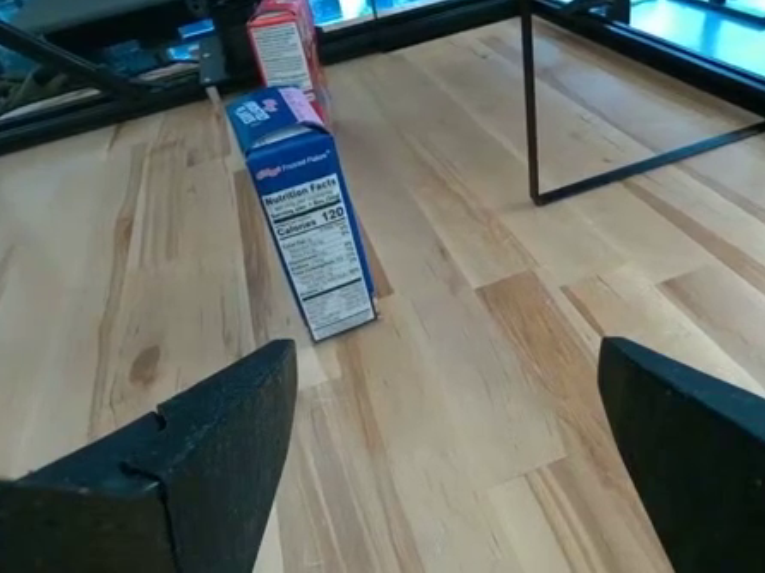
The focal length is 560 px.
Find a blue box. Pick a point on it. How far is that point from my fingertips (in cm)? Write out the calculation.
Where the fingertips would meet: pixel (456, 359), depth ≈ 10.9 cm
Blue box: pixel (285, 141), depth ≈ 24.8 cm
Ahead = object depth - fingertip depth = 24.8 - 10.9 = 13.9 cm
Right of the fingertips ≈ -6.3 cm
Down from the fingertips ≈ -7.3 cm
Total distance = sqrt(ahead^2 + right^2 + down^2) = sqrt(13.9^2 + (-6.3)^2 + (-7.3)^2) = 16.9 cm
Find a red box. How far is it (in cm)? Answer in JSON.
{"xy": [282, 23], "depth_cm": 43.3}
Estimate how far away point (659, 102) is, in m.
0.480
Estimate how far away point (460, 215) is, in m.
0.396
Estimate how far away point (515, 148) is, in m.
0.458
